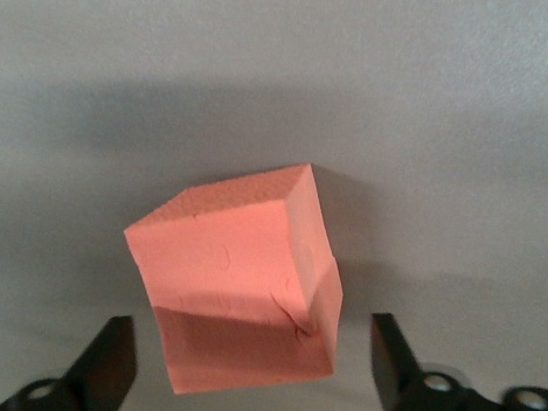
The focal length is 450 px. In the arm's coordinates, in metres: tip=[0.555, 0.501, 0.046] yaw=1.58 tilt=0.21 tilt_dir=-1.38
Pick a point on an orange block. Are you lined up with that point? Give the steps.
Orange block: at (240, 279)
Spot straight below the gripper: (253, 327)
Error right in the picture ≈ -0.001 m
Error up in the picture ≈ 0.025 m
Picture right, in the arm's axes = (cos(yaw), sin(yaw)) = (cos(1.58), sin(1.58)) = (-0.009, 1.000)
Picture up, in the arm's axes = (-sin(yaw), cos(yaw)) = (-1.000, -0.009)
Move = error right × picture right + error up × picture up = -0.001 × (-0.009, 1.000) + 0.025 × (-1.000, -0.009) = (-0.025, -0.001) m
Goal = tip + move = (0.555, 0.501) + (-0.025, -0.001) = (0.530, 0.500) m
Length of the move = √((-0.025)² + (-0.001)²) = 0.025 m
Lined up (within 0.02 m)? 0.025 ≥ 0.02, so no
